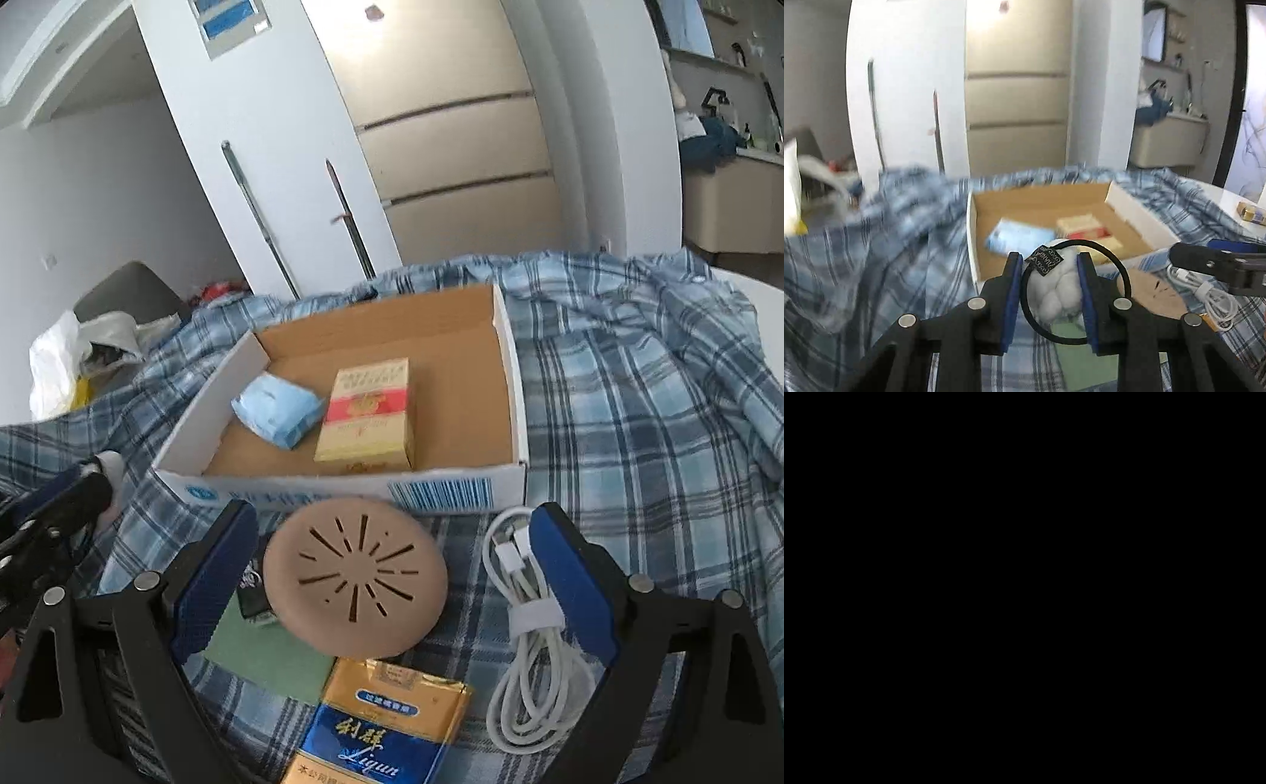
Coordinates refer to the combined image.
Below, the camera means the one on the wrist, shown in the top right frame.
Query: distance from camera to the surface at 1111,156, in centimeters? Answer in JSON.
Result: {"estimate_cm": 141.7}
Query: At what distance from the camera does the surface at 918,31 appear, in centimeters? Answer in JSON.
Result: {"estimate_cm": 116.2}
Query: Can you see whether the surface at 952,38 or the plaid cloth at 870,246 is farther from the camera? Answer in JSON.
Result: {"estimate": "surface at 952,38"}
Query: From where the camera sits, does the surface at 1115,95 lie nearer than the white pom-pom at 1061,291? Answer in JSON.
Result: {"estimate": false}
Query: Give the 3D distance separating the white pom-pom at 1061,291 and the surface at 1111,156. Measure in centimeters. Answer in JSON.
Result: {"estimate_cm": 145.0}
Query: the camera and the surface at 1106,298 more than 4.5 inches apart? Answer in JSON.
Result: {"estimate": false}
